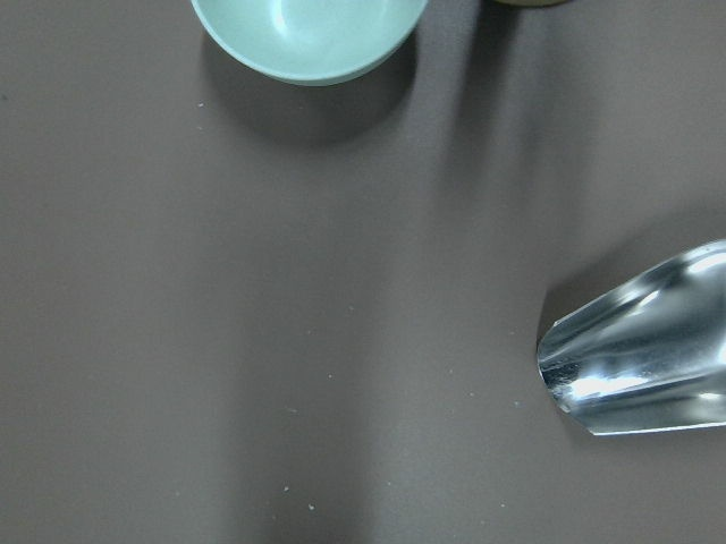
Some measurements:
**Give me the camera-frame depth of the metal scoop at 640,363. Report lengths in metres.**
About 0.301 m

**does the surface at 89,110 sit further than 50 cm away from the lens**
No

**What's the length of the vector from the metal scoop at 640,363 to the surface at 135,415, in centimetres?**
About 30.9 cm

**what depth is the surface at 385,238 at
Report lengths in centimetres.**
About 32.3 cm

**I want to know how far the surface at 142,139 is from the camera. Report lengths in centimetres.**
About 33.4 cm

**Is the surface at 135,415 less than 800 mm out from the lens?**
Yes

